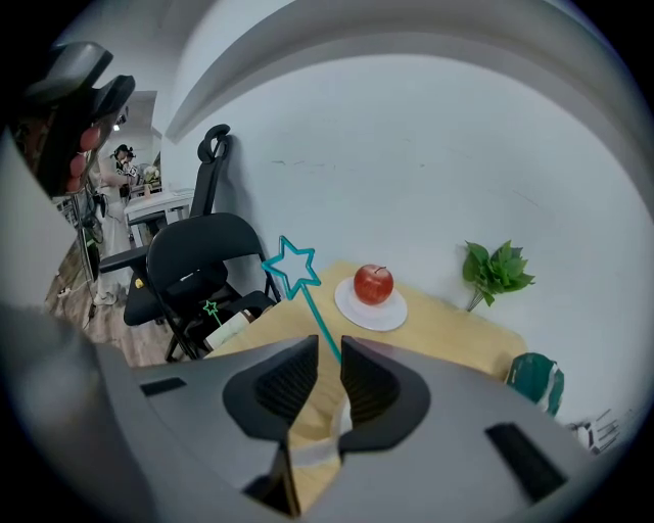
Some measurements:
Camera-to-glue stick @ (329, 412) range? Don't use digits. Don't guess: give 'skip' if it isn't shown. skip
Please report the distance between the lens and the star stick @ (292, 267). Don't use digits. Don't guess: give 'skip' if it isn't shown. six hundred forty-one millimetres
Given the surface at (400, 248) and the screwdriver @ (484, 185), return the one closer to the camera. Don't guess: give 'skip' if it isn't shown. skip
